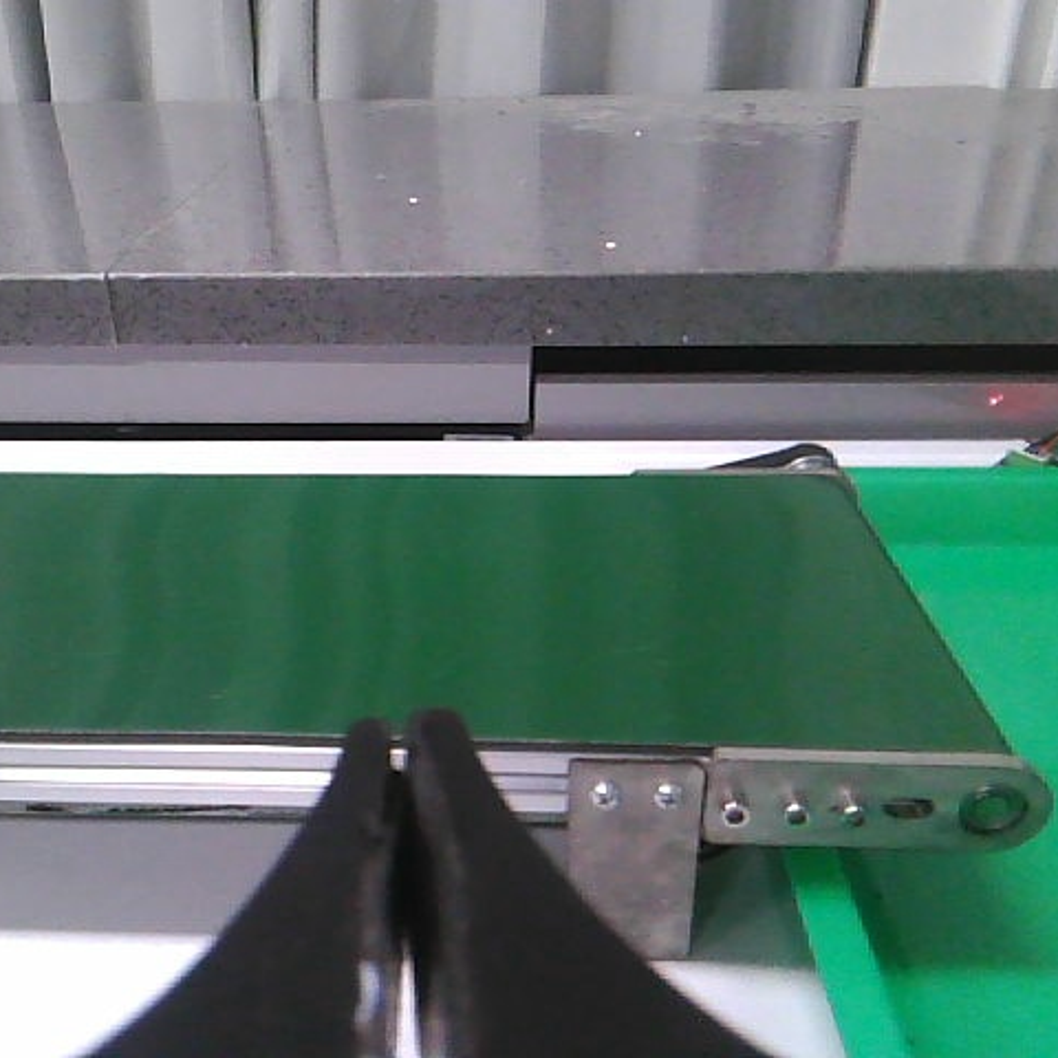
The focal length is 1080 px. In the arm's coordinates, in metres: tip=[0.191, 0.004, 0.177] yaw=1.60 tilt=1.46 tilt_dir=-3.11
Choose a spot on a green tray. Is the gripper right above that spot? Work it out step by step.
Green tray: at (1001, 660)
Spot straight below the gripper: below the picture
Offset right in the picture: about 0.213 m
Offset up in the picture: about 0.252 m
Picture right, in the arm's axes = (cos(yaw), sin(yaw)) = (cos(1.60), sin(1.60)) = (-0.029, 1.000)
Picture up, in the arm's axes = (-sin(yaw), cos(yaw)) = (-1.000, -0.029)
Move = offset right * picture right + offset up * picture up = 0.213 * (-0.029, 1.000) + 0.252 * (-1.000, -0.029) = (-0.258, 0.206) m
Target = tip + move = (0.191, 0.004) + (-0.258, 0.206) = (-0.067, 0.210) m
Distance to move = sqrt((-0.258)^2 + 0.206^2) = 0.330 m
Lined up (within 0.02 m)? 0.330 >= 0.02, so no
